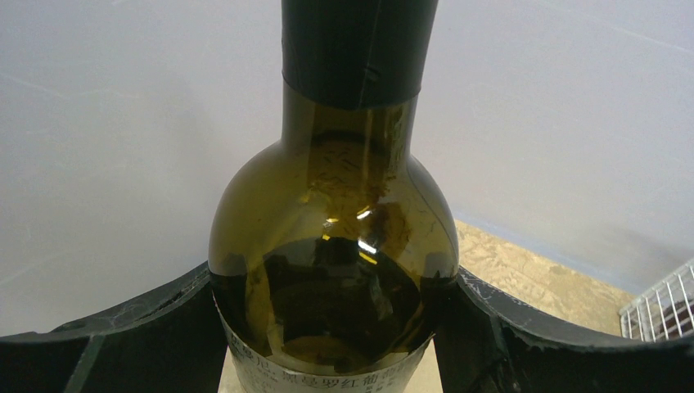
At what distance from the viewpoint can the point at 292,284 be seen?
85 millimetres

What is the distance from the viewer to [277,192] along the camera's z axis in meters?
0.084

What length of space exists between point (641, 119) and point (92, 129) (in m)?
0.401

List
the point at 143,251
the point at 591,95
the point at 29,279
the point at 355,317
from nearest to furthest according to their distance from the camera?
the point at 355,317, the point at 29,279, the point at 143,251, the point at 591,95

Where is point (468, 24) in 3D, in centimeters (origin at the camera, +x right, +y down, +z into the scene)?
(10.5, -15.7, 31.4)

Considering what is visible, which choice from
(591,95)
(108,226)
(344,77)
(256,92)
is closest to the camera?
(344,77)

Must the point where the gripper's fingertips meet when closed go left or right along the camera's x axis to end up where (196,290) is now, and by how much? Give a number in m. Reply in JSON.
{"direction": "left", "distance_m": 0.037}

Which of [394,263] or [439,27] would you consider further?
[439,27]

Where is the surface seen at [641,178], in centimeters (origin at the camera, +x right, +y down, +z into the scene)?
(27.7, -2.1, 33.3)

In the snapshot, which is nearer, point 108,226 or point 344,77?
point 344,77

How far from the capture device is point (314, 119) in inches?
2.93

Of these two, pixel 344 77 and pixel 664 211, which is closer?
pixel 344 77

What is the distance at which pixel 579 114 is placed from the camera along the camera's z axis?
321 millimetres

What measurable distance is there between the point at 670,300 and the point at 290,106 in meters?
0.402

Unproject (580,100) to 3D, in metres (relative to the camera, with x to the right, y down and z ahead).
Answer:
(0.207, -0.090, 0.315)

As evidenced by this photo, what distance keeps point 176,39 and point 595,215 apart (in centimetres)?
41.0

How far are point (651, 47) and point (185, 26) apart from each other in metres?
0.339

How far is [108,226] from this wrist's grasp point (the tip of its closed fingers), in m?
0.123

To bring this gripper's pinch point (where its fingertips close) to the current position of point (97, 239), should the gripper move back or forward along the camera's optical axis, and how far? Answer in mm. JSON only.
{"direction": "forward", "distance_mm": 29}

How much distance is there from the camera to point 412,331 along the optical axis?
0.095m

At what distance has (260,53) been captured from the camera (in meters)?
0.254

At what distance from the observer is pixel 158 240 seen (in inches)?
8.89

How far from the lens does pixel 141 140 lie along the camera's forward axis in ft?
0.587

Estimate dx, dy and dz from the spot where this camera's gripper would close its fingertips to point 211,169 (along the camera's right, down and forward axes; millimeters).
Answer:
(-94, -47, 105)

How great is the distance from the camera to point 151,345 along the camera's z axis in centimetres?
7.7

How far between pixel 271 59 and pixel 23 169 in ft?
0.597
